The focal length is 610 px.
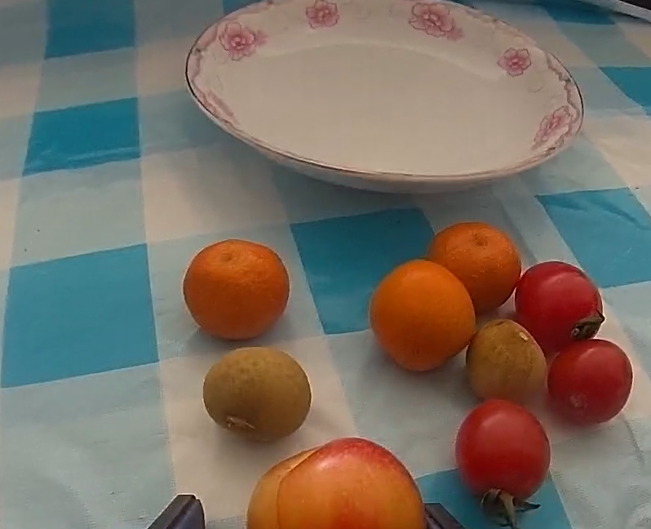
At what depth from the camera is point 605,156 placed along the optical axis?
0.293 meters

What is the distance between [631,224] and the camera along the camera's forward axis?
0.259m

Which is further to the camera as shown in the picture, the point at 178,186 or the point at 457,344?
the point at 178,186

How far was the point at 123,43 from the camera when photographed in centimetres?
34.5

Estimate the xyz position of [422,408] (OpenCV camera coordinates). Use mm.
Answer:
(31, 46, 190)

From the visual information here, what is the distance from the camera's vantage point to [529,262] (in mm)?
238

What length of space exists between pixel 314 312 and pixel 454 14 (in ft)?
0.713

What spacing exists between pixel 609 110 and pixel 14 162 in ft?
1.054

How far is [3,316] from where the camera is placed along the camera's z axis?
20.3 cm

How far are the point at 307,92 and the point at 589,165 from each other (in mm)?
145

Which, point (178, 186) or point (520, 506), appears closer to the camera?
point (520, 506)

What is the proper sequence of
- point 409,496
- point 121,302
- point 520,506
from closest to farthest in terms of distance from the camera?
point 409,496
point 520,506
point 121,302

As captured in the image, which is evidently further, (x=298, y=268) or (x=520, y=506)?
(x=298, y=268)

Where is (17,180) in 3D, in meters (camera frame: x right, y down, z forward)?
(-0.141, -0.044, 0.256)

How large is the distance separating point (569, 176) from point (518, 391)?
0.142 m

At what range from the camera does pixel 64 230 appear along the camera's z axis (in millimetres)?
235

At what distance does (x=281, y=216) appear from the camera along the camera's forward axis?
0.816 ft

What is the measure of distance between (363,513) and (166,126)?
226 mm

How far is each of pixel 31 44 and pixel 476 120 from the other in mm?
270

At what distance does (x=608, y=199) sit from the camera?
0.270m

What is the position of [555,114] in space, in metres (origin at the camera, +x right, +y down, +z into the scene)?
(0.108, -0.075, 0.272)

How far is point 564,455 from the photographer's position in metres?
0.179

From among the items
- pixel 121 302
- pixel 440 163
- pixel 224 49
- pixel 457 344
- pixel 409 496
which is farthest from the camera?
pixel 224 49
